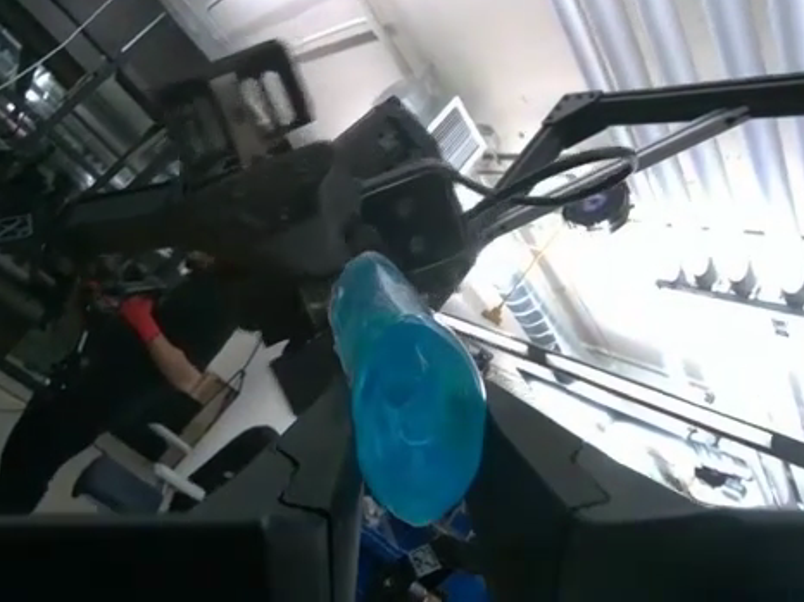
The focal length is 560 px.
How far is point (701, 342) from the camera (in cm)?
267.1
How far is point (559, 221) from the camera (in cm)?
314.5
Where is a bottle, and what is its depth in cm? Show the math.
Pixel: (418, 392)
Endpoints: (350, 398), (477, 372)
Span in the image = sqrt((477 - 350)^2 + (398 - 372)^2) = 130 px
Physical span: about 2.0 cm
Depth = focal length * physical span / span in the image = 560 * 2.0 / 130 = 8.6 cm
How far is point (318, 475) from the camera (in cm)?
6.6
